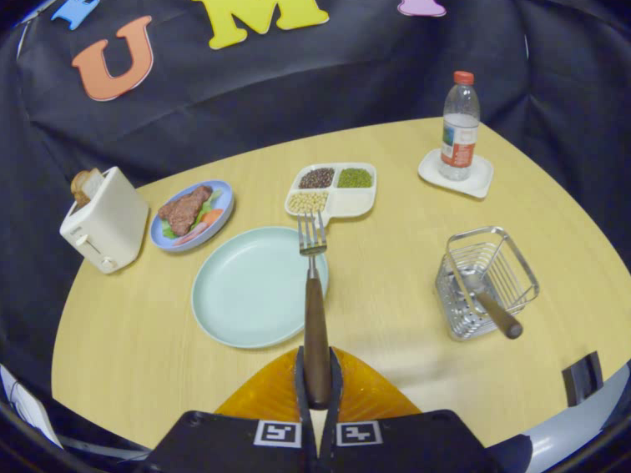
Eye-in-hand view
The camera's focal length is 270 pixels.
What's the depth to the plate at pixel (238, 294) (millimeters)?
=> Roughly 372 mm.
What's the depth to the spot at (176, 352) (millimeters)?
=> Roughly 319 mm.
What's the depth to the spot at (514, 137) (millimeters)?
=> Roughly 739 mm.
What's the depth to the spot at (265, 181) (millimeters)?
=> Roughly 591 mm.
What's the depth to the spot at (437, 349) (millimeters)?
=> Roughly 255 mm.
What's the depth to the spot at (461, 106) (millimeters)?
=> Roughly 323 mm.
